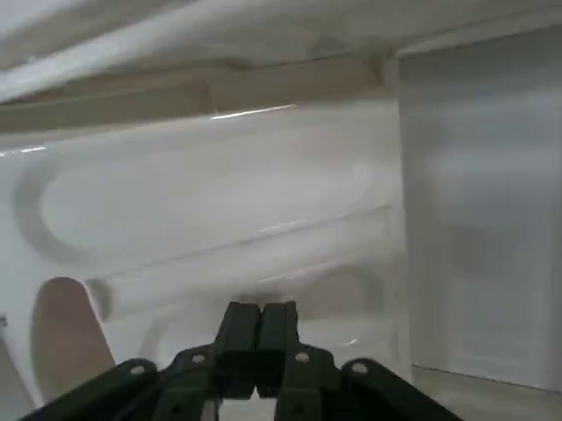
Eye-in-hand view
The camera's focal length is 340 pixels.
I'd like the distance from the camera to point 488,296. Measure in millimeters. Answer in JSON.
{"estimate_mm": 227}

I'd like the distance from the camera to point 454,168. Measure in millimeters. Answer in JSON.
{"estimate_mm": 210}

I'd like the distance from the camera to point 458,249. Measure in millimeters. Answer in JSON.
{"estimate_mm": 225}

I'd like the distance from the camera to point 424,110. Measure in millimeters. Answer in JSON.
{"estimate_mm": 206}

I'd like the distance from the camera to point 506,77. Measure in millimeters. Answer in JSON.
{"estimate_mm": 184}

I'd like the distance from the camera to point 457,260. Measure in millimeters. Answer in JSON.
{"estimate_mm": 228}

